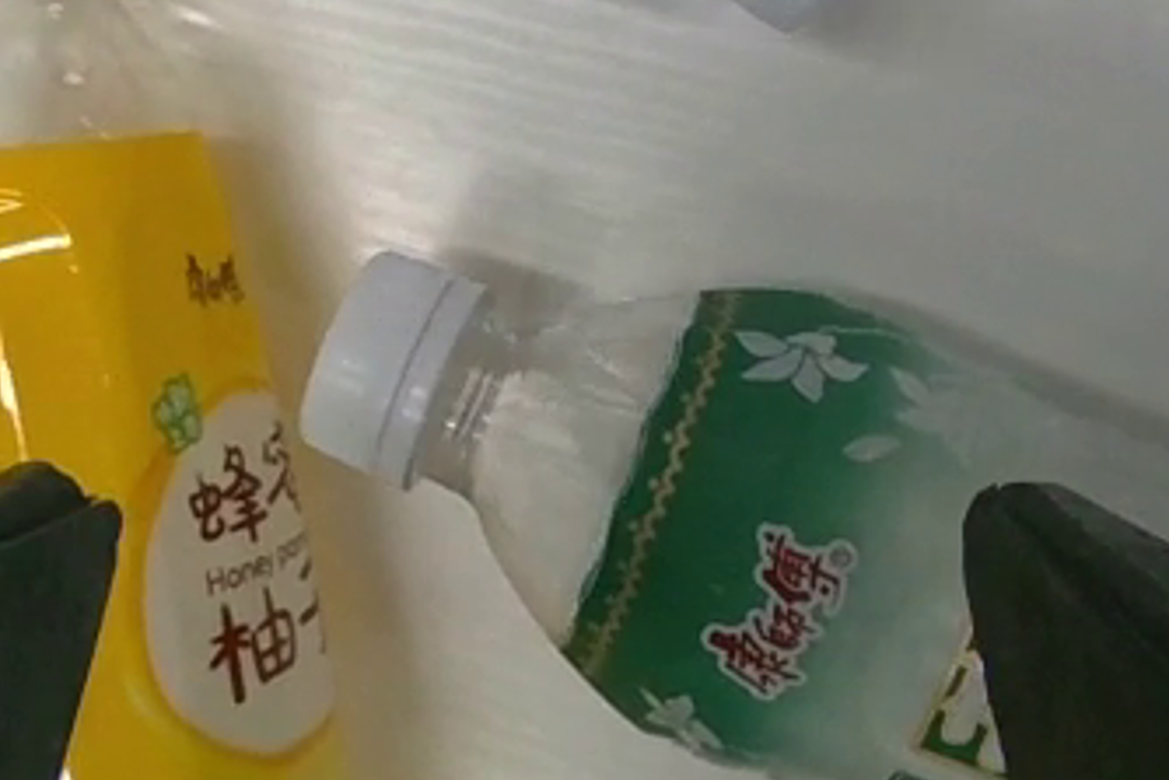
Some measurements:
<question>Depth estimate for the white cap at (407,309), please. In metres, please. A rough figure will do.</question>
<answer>0.20m</answer>
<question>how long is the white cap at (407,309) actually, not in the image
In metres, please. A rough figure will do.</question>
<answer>0.03m</answer>
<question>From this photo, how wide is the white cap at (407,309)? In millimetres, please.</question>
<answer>17mm</answer>
